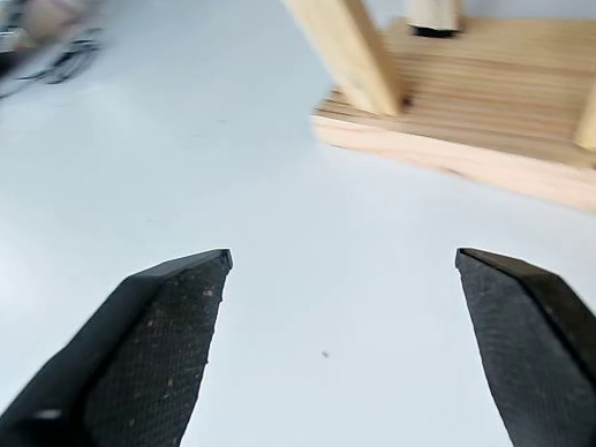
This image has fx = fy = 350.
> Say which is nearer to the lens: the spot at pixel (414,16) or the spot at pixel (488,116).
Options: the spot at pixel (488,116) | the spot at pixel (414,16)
the spot at pixel (488,116)
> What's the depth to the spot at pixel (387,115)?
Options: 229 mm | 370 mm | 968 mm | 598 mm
229 mm
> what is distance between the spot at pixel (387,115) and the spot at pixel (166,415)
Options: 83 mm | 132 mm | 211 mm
211 mm
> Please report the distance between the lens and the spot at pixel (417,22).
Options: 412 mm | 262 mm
262 mm
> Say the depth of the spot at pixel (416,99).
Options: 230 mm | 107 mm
230 mm
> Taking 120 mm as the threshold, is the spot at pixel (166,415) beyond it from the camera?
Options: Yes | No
No
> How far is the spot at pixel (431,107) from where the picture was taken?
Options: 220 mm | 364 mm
220 mm
